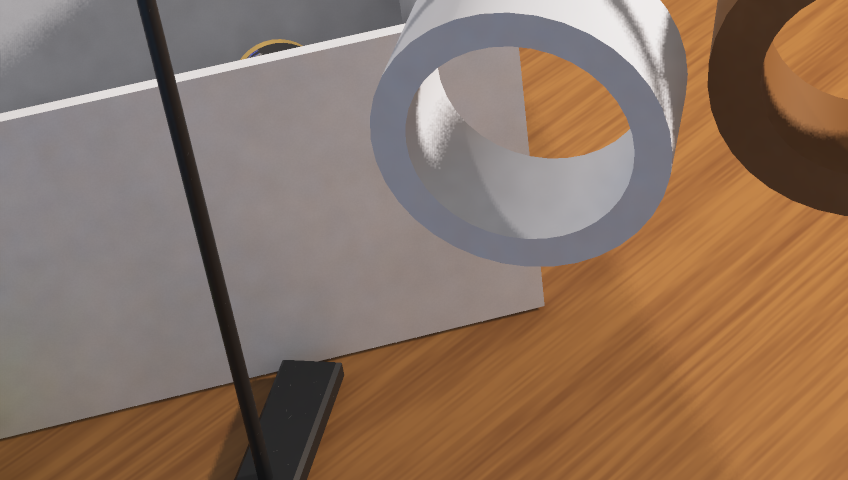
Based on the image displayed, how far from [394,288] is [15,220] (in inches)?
7.18

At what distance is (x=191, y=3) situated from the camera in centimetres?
101.3

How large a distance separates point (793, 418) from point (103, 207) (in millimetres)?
323

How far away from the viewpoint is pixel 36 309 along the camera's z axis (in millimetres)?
759

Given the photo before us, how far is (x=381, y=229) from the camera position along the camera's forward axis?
2.550 ft

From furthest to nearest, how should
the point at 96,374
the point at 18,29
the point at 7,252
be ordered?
the point at 18,29 → the point at 96,374 → the point at 7,252

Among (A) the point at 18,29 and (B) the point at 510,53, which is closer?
(B) the point at 510,53

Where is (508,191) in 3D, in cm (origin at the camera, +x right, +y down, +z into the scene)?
(3.0, -1.7, 58.5)

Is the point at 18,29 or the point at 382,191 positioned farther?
the point at 18,29

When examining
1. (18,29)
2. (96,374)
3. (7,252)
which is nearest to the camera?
(7,252)

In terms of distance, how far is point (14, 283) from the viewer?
2.454 feet

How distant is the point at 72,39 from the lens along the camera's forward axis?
1.008 m

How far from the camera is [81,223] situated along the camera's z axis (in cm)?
73.8

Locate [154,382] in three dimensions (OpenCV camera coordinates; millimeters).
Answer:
(-130, 69, 798)

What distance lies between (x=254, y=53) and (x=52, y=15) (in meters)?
0.173

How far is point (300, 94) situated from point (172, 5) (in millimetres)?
312

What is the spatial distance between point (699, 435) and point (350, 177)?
19.6 centimetres

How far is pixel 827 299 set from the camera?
80.8cm

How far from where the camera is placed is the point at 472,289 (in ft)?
2.658

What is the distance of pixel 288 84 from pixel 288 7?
12.52 inches

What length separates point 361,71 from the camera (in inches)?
28.59

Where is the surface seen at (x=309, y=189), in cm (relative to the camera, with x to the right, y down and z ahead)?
(-5.2, -2.3, 75.5)
